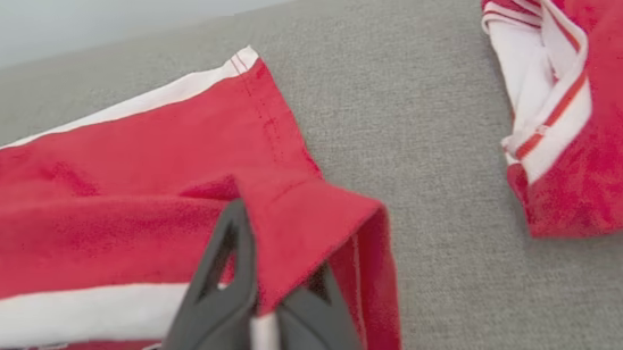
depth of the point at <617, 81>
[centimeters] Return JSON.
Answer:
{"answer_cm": 22.8}
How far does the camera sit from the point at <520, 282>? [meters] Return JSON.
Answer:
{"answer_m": 0.217}
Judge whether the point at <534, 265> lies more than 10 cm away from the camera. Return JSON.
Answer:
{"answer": true}
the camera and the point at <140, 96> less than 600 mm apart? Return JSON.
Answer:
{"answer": true}
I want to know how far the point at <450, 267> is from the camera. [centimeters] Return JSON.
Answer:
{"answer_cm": 22.5}
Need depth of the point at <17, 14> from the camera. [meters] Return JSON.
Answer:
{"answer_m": 0.702}
